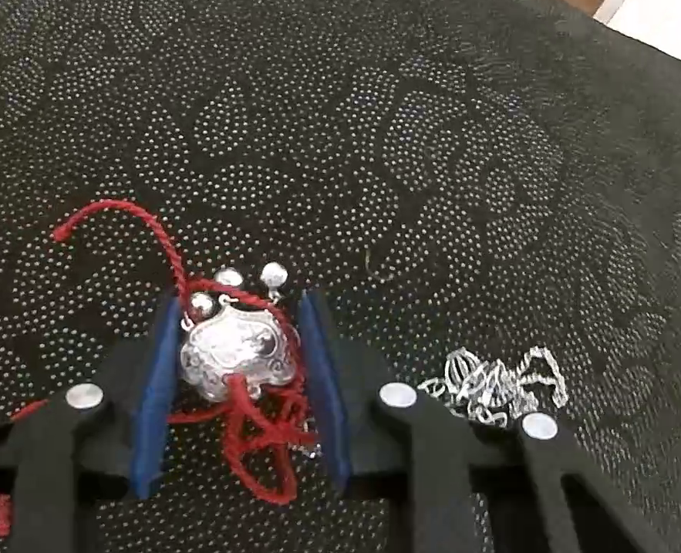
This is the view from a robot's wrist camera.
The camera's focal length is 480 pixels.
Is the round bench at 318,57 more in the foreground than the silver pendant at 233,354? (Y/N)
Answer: N.
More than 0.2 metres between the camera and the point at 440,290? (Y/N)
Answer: N.
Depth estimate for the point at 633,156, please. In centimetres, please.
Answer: 18.8 centimetres.
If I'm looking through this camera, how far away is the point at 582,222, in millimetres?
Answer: 168 millimetres.
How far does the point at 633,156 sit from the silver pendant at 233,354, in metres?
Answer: 0.195 metres.
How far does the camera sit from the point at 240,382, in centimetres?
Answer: 11.5 centimetres.
